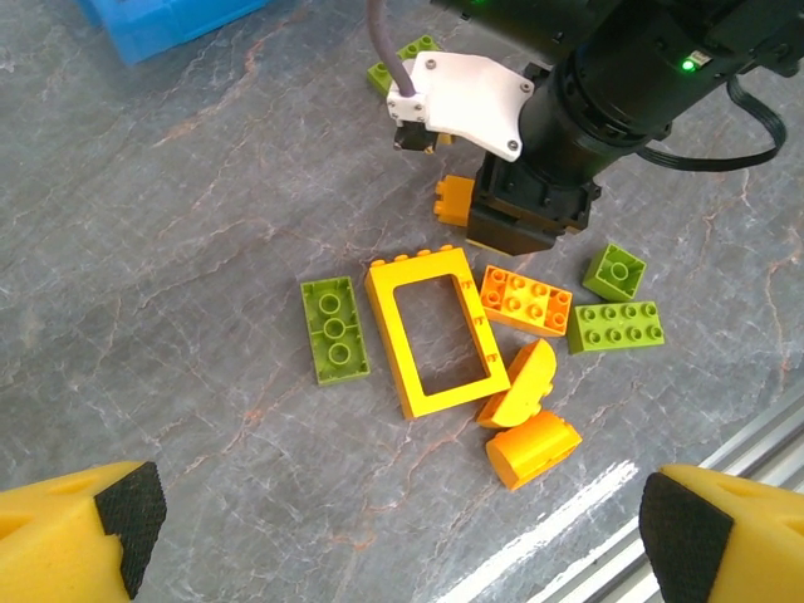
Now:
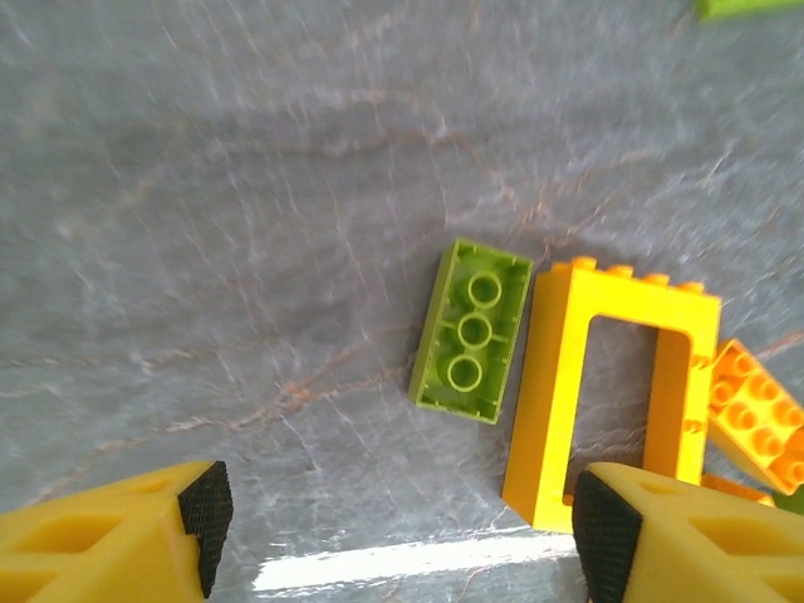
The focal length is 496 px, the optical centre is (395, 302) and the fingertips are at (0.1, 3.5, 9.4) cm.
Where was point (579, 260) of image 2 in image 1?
[373, 263]
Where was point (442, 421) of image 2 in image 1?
[347, 390]
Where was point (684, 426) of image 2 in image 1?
[474, 323]
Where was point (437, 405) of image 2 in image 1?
[331, 377]
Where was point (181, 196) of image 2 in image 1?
[135, 335]
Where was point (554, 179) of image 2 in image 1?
[349, 226]
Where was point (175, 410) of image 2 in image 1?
[184, 458]
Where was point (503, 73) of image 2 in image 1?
[292, 183]
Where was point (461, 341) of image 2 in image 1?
[329, 337]
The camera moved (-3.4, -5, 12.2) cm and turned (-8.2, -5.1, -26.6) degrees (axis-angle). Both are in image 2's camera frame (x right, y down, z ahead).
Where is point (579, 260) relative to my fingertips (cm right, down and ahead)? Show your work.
In image 1: (373, 263)
Lens distortion: small
With the camera's turn undone = (373, 263) rotated by (8.2, 5.1, 26.6) degrees = (452, 197)
Shift in x = 452 - 579 = -127 px
Pixels from centre = 452 - 395 = 57 px
Depth = (focal length × move right - pixels from centre × move ahead) / shift = (496 × (-3.4) - 57 × 12.2) / (-127) = (-1686.4 - 695.4) / (-127) = -2381.8 / (-127) = 18.8 cm
Right of the camera = (x - centre x) × depth / focal length = (579 - 395) × 18.8 / 496 = 7.0 cm
Down from the camera = (y - centre y) × depth / focal length = (260 - 302) × 18.8 / 496 = -1.6 cm
Offset = (right, down, depth) - fingertips = (7.0, -1.6, 18.8) - (0.1, 3.5, 9.4) = (6.9, -5.1, 9.4) cm
Would the fingertips close on that exact spot? no
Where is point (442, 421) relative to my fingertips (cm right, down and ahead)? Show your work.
In image 1: (347, 390)
Lens distortion: small
With the camera's turn undone = (347, 390) rotated by (8.2, 5.1, 26.6) degrees = (373, 300)
Shift in y = 300 - 421 = -121 px
Pixels from centre = 300 - 302 = -2 px
Depth = (focal length × move down - pixels from centre × move ahead) / shift = (496 × (-5) - (-2) × 12.2) / (-121) = (-2480 - (-24.4)) / (-121) = -2455.6 / (-121) = 20.3 cm
Right of the camera = (x - centre x) × depth / focal length = (442 - 395) × 20.3 / 496 = 1.9 cm
Down from the camera = (y - centre y) × depth / focal length = (421 - 302) × 20.3 / 496 = 4.9 cm
Offset = (right, down, depth) - fingertips = (1.9, 4.9, 20.3) - (0.1, 3.5, 9.4) = (1.8, 1.4, 10.9) cm
Would the fingertips close on that exact spot? no
